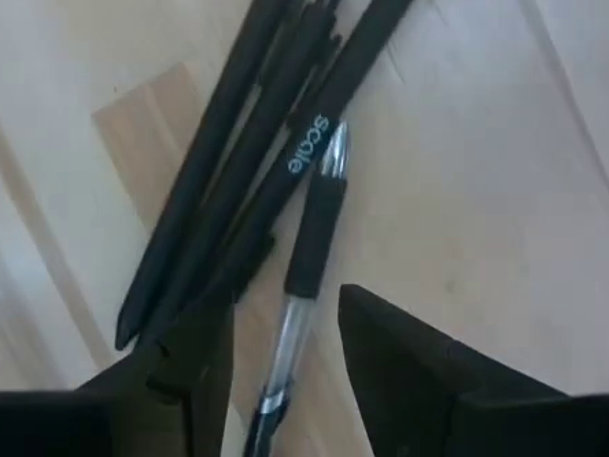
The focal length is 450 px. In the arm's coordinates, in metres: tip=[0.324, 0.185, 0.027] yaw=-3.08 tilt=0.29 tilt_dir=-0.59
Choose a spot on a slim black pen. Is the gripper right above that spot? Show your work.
Slim black pen: at (328, 185)
Going straight down, the gripper lands at: (303, 265)
Offset right in the picture ≈ 0.007 m
Offset up in the picture ≈ 0.025 m
Picture right, in the arm's axes = (cos(yaw), sin(yaw)) = (cos(-3.08), sin(-3.08)) = (-0.998, -0.062)
Picture up, in the arm's axes = (-sin(yaw), cos(yaw)) = (0.062, -0.998)
Move = offset right * picture right + offset up * picture up = 0.007 * (-0.998, -0.062) + 0.025 * (0.062, -0.998) = (-0.005, -0.025) m
Target = tip + move = (0.324, 0.185) + (-0.005, -0.025) = (0.319, 0.160) m
Length of the move = sqrt((-0.005)^2 + (-0.025)^2) = 0.025 m
Lined up (within 0.02 m)? 0.025 >= 0.02, so no
